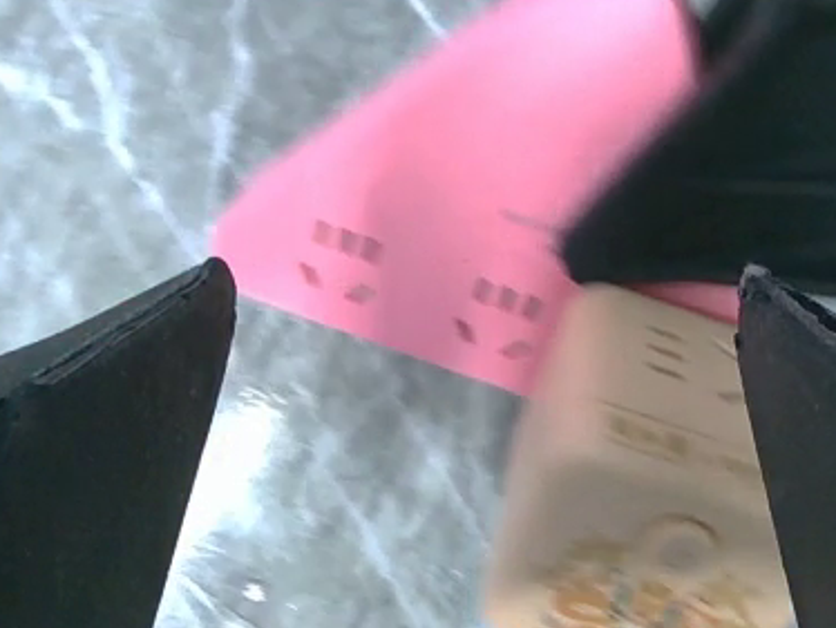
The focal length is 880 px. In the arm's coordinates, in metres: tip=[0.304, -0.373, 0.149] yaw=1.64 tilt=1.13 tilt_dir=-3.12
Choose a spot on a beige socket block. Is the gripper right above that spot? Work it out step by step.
Beige socket block: at (638, 571)
Spot straight below the gripper: (462, 326)
Error right in the picture ≈ 0.032 m
Error up in the picture ≈ -0.048 m
Picture right, in the arm's axes = (cos(yaw), sin(yaw)) = (cos(1.64), sin(1.64)) = (-0.069, 0.998)
Picture up, in the arm's axes = (-sin(yaw), cos(yaw)) = (-0.998, -0.069)
Move = error right * picture right + error up * picture up = 0.032 * (-0.069, 0.998) + (-0.048) * (-0.998, -0.069) = (0.046, 0.035) m
Target = tip + move = (0.304, -0.373) + (0.046, 0.035) = (0.350, -0.338) m
Distance to move = sqrt(0.046^2 + 0.035^2) = 0.058 m
Lined up (within 0.02 m)? 0.058 >= 0.02, so no
